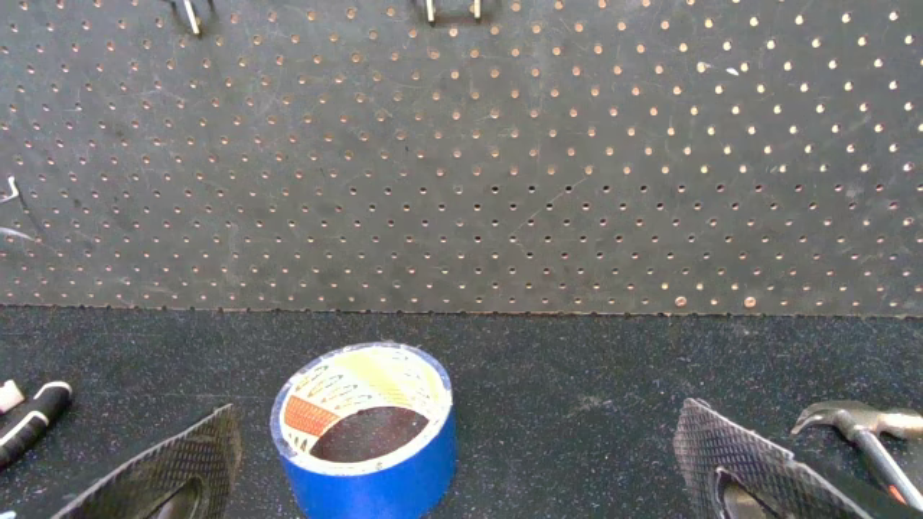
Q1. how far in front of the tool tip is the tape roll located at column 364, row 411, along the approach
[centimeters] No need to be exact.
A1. 14 centimeters

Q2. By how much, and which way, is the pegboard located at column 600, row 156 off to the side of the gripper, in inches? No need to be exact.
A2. right 4 inches

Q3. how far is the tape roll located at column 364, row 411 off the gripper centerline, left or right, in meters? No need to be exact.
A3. left 0.06 meters

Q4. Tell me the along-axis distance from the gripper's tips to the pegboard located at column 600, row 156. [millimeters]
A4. 239 millimeters

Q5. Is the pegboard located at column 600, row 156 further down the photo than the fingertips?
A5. no

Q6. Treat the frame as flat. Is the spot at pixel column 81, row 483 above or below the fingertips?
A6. below

